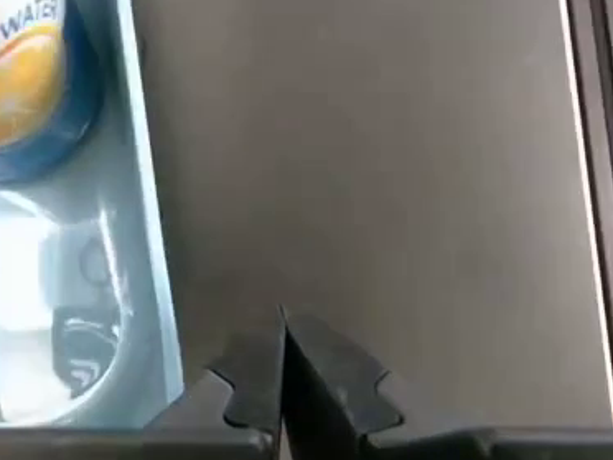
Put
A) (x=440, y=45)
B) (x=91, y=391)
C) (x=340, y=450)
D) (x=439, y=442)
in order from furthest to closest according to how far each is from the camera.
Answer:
(x=440, y=45), (x=91, y=391), (x=340, y=450), (x=439, y=442)

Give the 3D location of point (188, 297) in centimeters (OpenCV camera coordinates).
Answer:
(-3.6, 2.1, 16.0)

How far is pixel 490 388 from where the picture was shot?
172 millimetres

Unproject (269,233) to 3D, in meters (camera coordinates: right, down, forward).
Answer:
(-0.012, 0.001, 0.165)

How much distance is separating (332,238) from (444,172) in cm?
4.2

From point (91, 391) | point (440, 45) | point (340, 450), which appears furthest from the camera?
point (440, 45)

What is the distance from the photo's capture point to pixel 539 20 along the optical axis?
18.7cm

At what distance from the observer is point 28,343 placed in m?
0.15

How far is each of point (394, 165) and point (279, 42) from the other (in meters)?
0.05

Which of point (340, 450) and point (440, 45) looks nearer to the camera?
point (340, 450)

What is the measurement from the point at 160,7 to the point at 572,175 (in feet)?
0.47

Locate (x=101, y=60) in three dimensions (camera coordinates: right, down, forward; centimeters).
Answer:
(-6.6, -5.5, 16.4)

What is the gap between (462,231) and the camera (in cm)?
17.6

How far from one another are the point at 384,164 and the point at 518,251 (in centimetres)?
5.0

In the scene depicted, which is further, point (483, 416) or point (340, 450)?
point (483, 416)

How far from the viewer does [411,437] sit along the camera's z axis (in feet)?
0.19

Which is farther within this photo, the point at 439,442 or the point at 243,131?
the point at 243,131

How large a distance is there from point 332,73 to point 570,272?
0.10 meters

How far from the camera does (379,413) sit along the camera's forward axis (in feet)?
0.21

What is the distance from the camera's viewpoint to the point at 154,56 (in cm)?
16.6

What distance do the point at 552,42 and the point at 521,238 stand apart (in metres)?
0.07

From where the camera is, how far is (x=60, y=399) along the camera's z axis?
0.15m

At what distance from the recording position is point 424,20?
181 millimetres
